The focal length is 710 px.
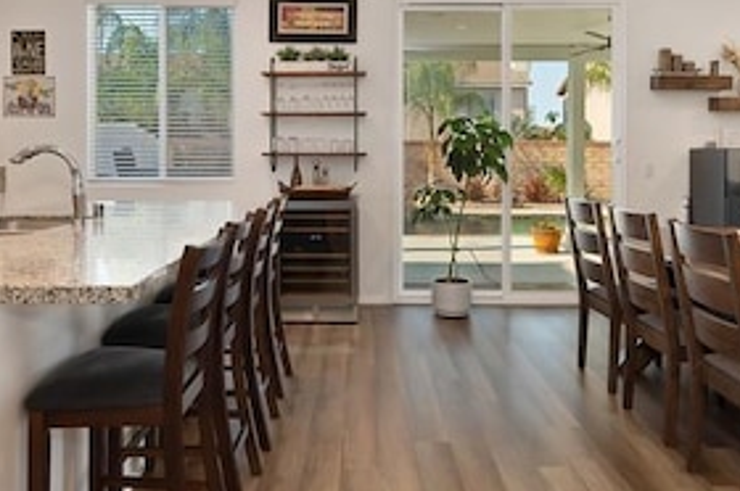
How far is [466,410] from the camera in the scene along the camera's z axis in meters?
3.41

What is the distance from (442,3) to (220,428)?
416 centimetres

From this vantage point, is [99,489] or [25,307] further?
[99,489]

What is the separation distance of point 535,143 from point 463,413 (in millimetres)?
2866

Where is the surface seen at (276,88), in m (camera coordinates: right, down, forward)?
(-0.74, -1.25, 5.47)

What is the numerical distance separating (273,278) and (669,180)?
356cm

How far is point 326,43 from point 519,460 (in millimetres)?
3620

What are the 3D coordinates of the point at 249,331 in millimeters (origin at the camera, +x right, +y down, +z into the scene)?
(-456, 309, 2733)

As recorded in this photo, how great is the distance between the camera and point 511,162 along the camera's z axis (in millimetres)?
5584

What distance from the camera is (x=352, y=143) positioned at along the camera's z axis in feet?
18.1

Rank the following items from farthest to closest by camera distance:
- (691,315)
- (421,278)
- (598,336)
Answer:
(421,278) → (598,336) → (691,315)

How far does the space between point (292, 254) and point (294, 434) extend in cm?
216

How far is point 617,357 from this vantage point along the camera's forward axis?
3.69m

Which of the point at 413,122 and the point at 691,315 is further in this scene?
the point at 413,122

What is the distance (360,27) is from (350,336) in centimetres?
238

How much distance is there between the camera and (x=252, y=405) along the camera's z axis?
2.85m

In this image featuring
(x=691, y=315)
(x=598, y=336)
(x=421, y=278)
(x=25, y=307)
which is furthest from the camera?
(x=421, y=278)

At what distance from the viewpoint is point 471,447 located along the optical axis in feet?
9.84

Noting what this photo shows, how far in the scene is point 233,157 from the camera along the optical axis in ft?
18.1

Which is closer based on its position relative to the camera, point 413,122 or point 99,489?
point 99,489

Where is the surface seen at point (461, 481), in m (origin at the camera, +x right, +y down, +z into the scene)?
(0.33, 0.84, 2.71)

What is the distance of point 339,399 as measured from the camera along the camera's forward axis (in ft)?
11.5

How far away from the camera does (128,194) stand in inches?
219
